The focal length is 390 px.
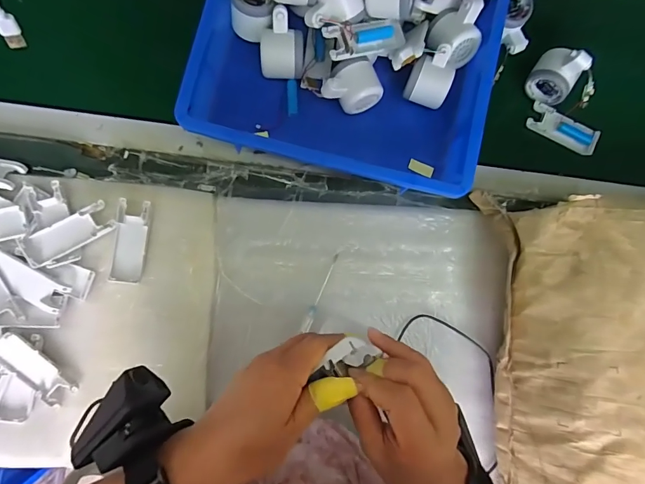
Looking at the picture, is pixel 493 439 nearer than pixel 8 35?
No

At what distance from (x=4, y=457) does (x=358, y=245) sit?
491 millimetres

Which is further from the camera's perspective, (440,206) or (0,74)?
(0,74)

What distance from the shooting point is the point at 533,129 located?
0.56 meters

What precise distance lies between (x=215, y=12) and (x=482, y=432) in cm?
63.1

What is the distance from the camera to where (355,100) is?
1.660ft

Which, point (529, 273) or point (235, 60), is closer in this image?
point (529, 273)

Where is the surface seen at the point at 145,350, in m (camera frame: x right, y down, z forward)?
(-0.221, 0.136, 0.494)

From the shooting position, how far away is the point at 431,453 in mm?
252

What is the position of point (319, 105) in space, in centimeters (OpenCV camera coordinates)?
(-0.4, -18.9, 54.0)

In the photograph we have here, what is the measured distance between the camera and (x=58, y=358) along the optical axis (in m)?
0.49

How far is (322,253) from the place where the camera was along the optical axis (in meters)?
0.52

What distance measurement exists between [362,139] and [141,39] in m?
0.51

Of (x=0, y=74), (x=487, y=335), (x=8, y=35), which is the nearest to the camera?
(x=8, y=35)

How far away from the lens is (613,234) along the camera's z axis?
458 millimetres

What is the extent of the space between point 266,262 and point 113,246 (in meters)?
0.19

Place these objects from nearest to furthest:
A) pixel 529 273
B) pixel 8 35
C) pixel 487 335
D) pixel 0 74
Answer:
pixel 8 35 < pixel 529 273 < pixel 487 335 < pixel 0 74

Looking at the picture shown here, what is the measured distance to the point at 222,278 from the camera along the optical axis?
1.686 ft

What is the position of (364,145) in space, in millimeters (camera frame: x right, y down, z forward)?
(59, -135, 544)

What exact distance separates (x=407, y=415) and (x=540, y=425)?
12.11 inches

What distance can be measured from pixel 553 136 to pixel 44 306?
72.9cm

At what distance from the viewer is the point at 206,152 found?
0.53 meters

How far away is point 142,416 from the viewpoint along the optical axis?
0.25m
